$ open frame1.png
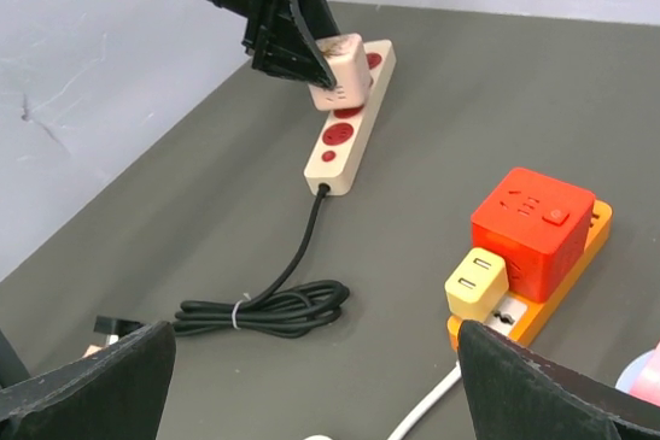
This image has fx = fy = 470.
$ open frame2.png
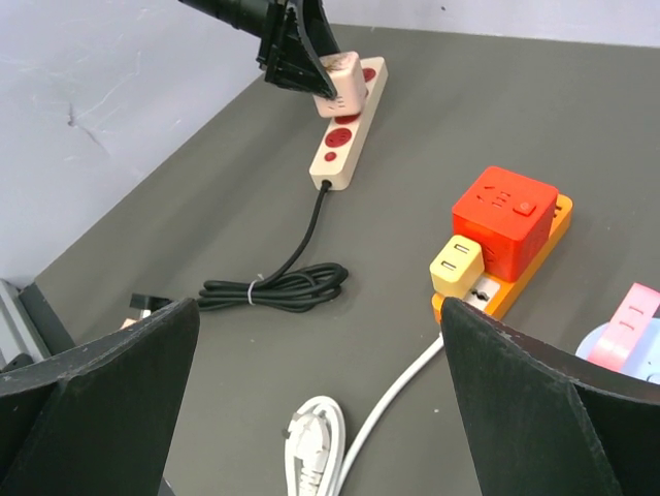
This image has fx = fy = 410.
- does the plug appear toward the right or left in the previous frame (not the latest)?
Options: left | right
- right
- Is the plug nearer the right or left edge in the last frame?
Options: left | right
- right
